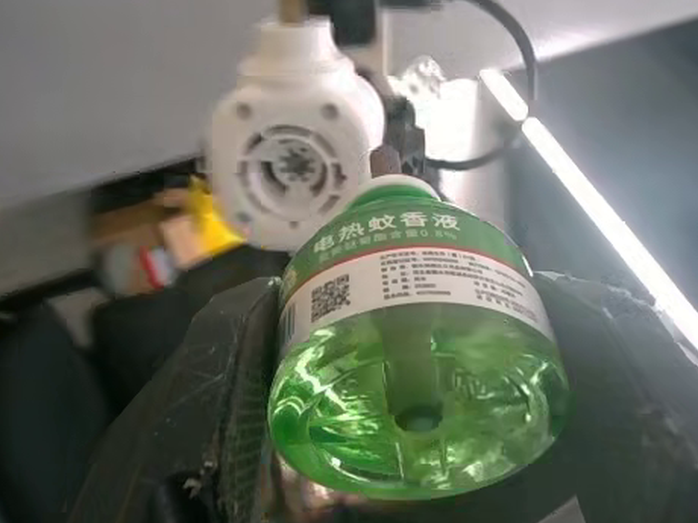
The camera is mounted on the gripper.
How much is the distance from point (651, 457) to point (248, 138), in mm? -> 140 mm
Is point (574, 282) further back in the scene than point (651, 457)? (Y/N) -> Y
Estimate the distance from the camera to point (289, 291). Measure in mm. -> 90 mm
How long would a straight line from point (357, 413) to point (305, 270) be, in mm? -> 22 mm
Please identify which of point (563, 432) and point (248, 138) is nearest the camera. -> point (563, 432)
How far off is point (357, 413) from whoever took this picture, in mm? -> 84 mm
Tell me the distance between point (574, 282) and point (289, 291). Measure in mm. -> 42 mm
